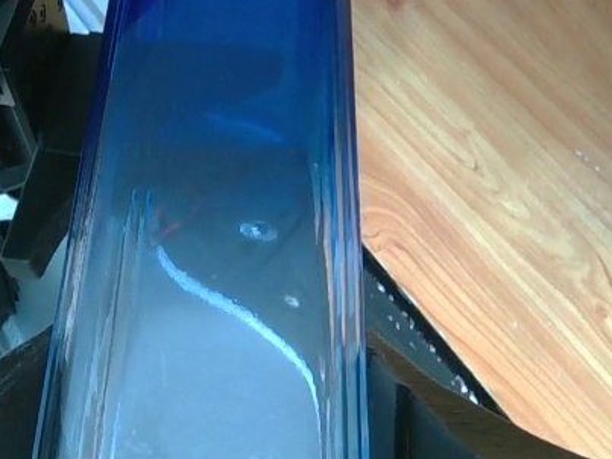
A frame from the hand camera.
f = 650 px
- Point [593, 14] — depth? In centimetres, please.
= 28.7
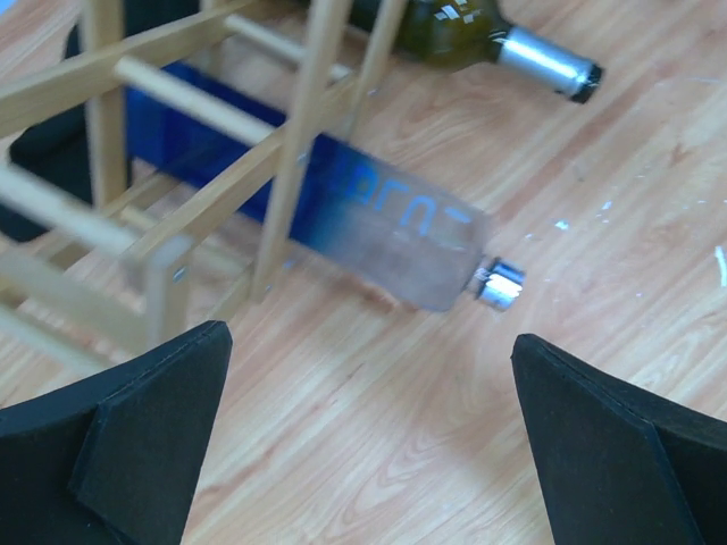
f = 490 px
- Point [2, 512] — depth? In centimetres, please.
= 6.2
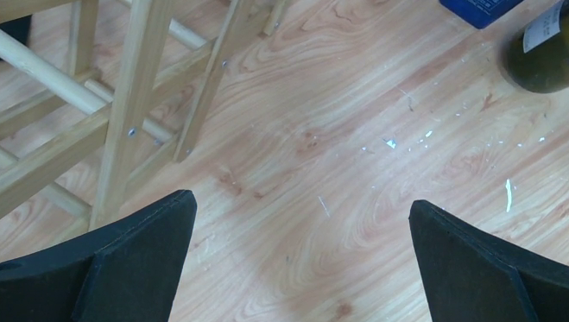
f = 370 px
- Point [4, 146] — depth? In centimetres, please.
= 36.4
